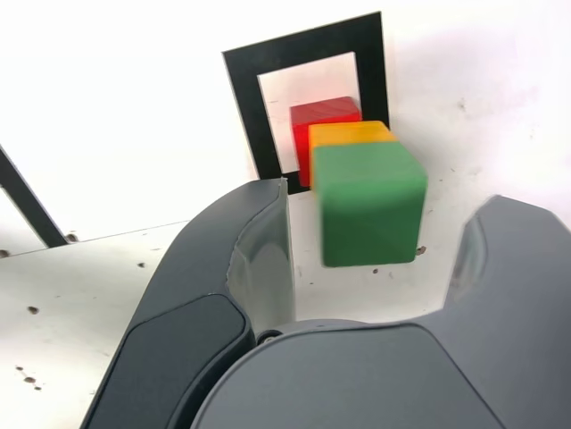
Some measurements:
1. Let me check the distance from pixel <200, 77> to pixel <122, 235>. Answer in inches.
About 5.7 in.
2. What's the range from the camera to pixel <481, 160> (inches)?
About 9.9 in.
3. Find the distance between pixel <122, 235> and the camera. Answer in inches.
About 11.2 in.
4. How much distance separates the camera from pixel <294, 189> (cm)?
About 26.3 cm.
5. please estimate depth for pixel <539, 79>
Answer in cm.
About 22.3 cm.
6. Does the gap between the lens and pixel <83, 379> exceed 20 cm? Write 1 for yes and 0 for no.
1
